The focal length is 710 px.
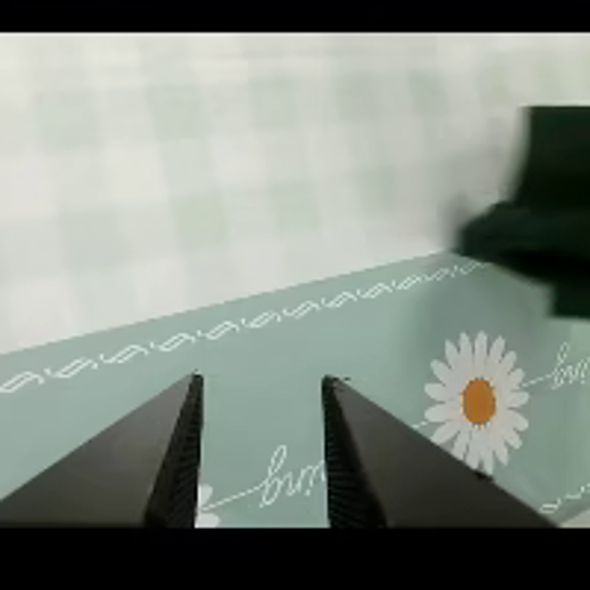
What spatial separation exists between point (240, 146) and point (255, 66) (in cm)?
6.3

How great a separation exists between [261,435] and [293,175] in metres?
0.191

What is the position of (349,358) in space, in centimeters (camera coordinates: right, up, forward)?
(4.1, -4.8, 53.8)

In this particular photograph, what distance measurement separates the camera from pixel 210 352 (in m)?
0.480

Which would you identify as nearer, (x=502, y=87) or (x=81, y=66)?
(x=81, y=66)

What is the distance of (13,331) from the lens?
16.43 inches

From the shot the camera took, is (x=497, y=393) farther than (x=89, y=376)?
Yes

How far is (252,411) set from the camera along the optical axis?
1.614ft

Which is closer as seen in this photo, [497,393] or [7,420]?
[7,420]

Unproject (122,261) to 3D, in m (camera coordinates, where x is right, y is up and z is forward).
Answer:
(-0.112, 0.022, 0.455)

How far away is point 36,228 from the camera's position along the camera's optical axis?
43.0 centimetres

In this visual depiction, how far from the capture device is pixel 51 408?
1.390 feet

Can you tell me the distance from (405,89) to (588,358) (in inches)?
12.03

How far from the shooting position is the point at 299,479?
50.5 cm

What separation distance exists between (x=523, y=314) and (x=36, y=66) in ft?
1.460

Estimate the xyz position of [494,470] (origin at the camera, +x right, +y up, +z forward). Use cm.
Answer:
(16.7, -14.8, 60.2)

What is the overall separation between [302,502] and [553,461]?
0.259 metres

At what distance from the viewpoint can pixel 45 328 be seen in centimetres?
42.7

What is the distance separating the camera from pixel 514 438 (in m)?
0.616

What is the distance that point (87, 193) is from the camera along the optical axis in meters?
0.448

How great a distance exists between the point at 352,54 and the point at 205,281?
0.226 metres
